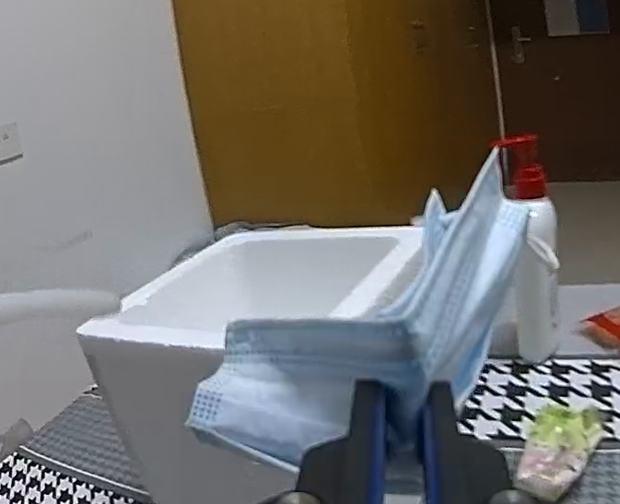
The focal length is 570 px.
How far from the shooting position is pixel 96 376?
0.32m

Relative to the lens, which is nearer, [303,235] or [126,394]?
[126,394]

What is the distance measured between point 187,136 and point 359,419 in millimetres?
1781

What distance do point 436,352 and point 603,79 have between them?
3.94 meters

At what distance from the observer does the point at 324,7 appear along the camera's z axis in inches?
57.76

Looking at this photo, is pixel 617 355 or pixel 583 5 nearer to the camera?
pixel 617 355

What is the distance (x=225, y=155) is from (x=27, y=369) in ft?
3.00

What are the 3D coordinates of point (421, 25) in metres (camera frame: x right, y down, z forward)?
(0.419, -0.899, 2.077)

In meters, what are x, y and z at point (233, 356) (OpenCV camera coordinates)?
(-0.023, 0.030, 0.162)

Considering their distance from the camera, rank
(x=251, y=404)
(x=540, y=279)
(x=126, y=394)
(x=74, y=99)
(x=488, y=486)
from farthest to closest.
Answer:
1. (x=74, y=99)
2. (x=540, y=279)
3. (x=126, y=394)
4. (x=251, y=404)
5. (x=488, y=486)

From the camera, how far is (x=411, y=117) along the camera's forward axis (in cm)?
195.8

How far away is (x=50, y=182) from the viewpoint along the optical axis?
130.2 centimetres

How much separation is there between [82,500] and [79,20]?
51.83 inches

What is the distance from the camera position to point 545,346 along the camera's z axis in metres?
0.47

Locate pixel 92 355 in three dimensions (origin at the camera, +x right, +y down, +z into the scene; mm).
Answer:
(-131, 60, 315)

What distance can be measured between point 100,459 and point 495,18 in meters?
3.84

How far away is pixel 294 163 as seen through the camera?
168.7 cm

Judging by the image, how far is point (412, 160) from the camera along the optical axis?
6.399 ft

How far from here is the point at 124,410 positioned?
1.049ft

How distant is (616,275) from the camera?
7.212 ft

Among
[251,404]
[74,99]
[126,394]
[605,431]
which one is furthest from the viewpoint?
[74,99]

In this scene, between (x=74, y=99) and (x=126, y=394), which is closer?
(x=126, y=394)

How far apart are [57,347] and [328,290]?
1137mm
